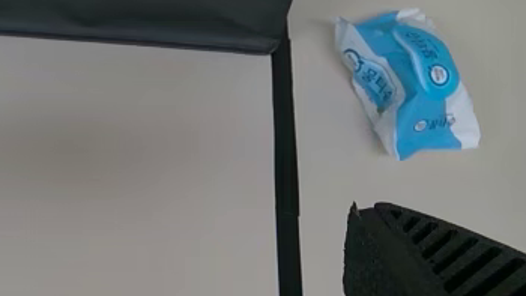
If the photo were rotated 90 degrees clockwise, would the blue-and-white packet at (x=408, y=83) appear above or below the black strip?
below

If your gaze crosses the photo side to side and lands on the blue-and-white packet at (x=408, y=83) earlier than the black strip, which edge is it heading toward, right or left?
left

